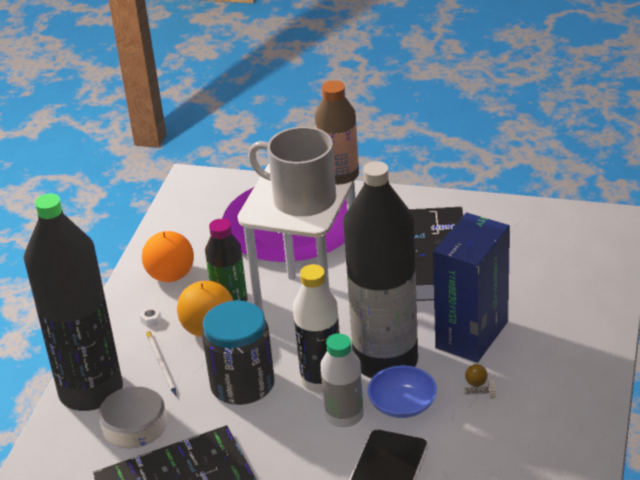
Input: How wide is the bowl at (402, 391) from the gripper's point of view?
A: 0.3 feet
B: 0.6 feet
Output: A: 0.3 feet
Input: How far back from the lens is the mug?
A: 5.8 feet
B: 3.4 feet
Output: A: 5.8 feet
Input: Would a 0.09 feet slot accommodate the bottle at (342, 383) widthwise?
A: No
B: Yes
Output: A: No
